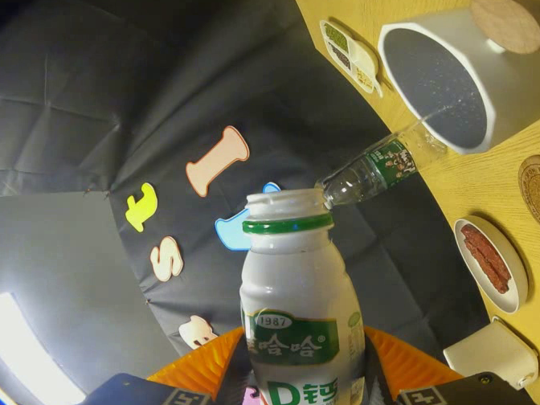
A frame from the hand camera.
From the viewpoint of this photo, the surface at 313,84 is 76.6 centimeters away.
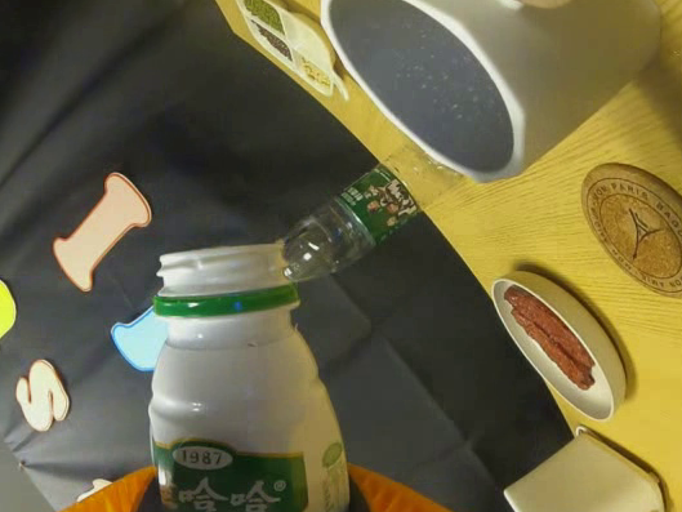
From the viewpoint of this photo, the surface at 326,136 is 76.7 centimeters away.
